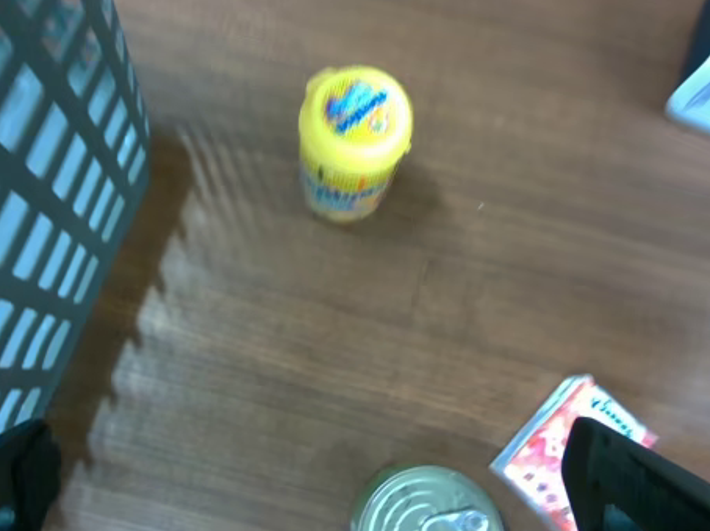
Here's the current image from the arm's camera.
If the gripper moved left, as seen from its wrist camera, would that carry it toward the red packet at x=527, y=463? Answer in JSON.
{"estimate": "no"}
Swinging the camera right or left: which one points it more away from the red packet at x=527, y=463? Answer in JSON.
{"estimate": "left"}
